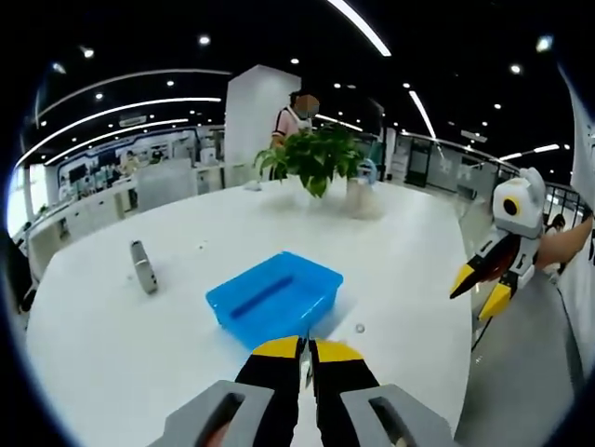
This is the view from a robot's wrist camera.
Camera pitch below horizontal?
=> 22 deg
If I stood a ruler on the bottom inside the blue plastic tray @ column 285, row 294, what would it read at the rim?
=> 5 cm
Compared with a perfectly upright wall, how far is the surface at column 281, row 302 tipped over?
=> 89 deg
